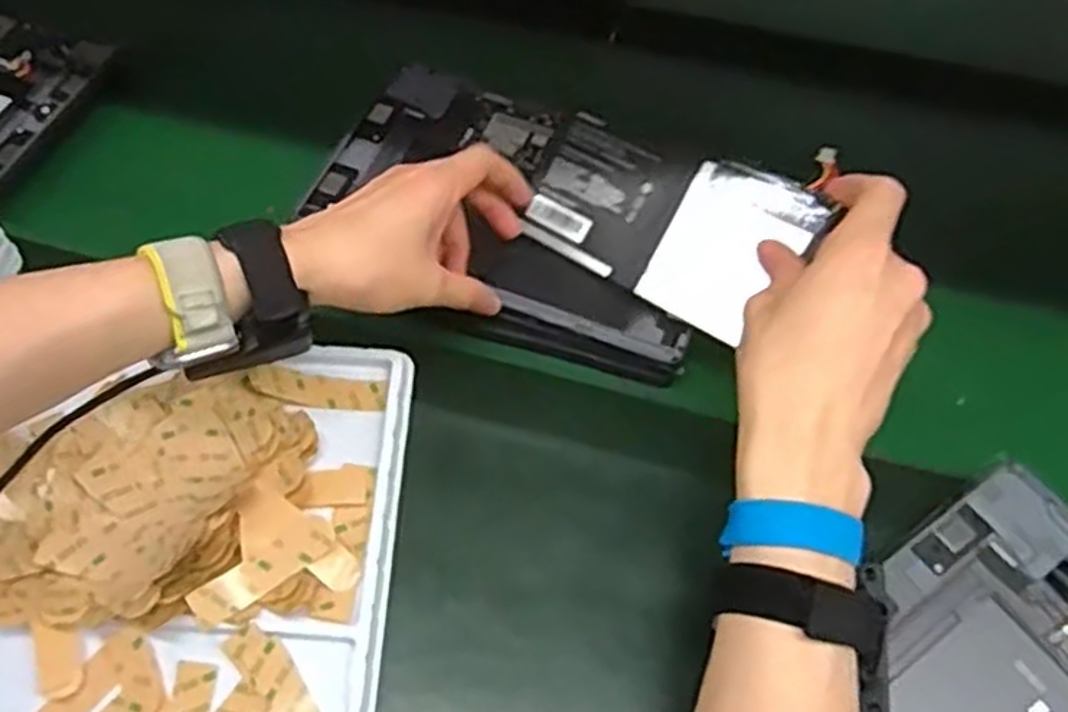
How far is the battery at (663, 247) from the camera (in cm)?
52.6
